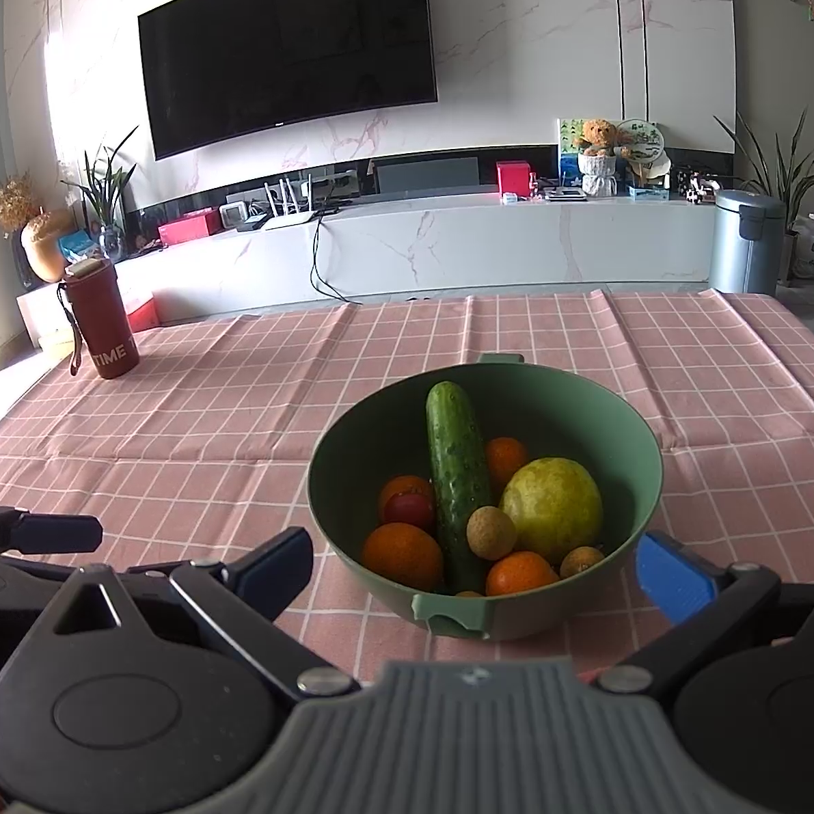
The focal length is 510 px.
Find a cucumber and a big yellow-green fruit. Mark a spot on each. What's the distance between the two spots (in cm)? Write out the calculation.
Cucumber: at (459, 467), depth ≈ 29.7 cm
Big yellow-green fruit: at (551, 501), depth ≈ 27.2 cm
Offset in the image plane ≈ 5.2 cm
Depth offset = 29.7 − 27.2 = 2.5 cm
Straight-line distance = √(offset in the image plane² + depth offset²) = √(5.2² + 2.5²) = 5.8 cm
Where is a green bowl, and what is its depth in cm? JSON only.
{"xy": [562, 415], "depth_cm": 34.2}
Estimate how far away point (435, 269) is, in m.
1.779
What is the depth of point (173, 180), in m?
1.781
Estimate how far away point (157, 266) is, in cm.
173.8
